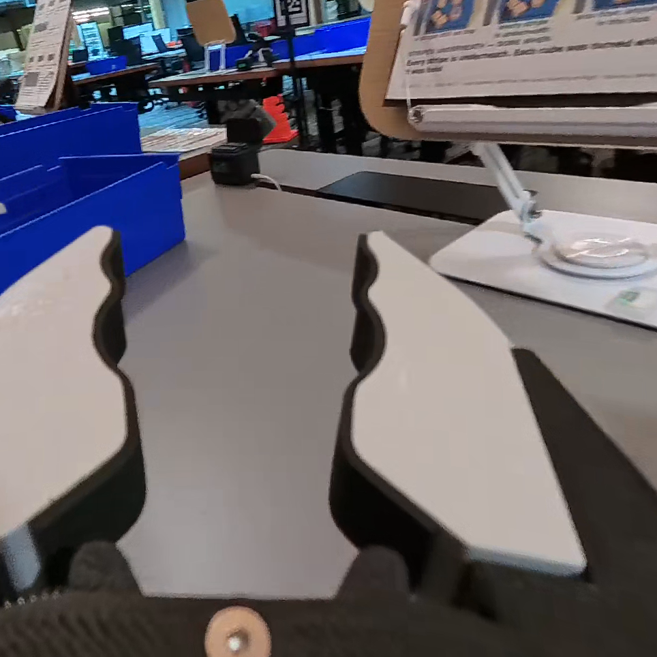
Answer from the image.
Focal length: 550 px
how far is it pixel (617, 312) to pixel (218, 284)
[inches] About 12.6 inches
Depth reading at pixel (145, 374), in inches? About 15.7 inches
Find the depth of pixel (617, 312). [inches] About 16.1 inches
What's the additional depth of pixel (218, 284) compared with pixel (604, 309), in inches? About 4.3 inches
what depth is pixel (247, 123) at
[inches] About 31.7 inches
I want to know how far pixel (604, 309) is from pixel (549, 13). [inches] About 7.8 inches
